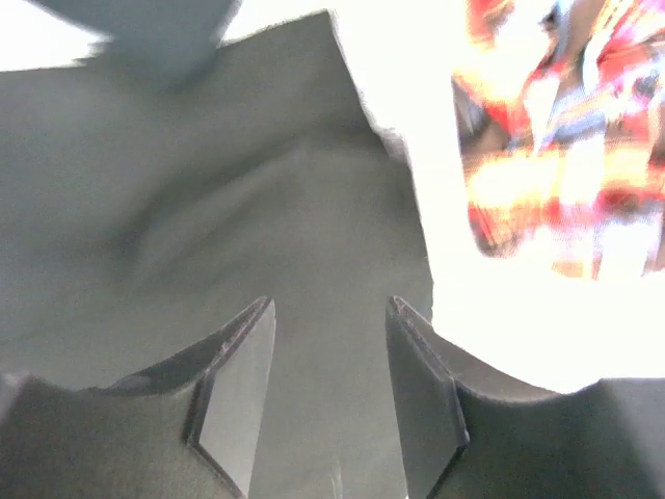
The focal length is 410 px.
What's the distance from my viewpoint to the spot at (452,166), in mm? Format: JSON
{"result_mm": 170}
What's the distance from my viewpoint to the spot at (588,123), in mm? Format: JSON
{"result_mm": 211}
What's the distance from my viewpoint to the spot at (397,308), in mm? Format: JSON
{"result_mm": 131}
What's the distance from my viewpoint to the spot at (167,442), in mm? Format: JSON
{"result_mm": 56}
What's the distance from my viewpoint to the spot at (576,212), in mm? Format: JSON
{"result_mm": 191}
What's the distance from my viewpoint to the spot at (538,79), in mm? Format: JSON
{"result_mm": 202}
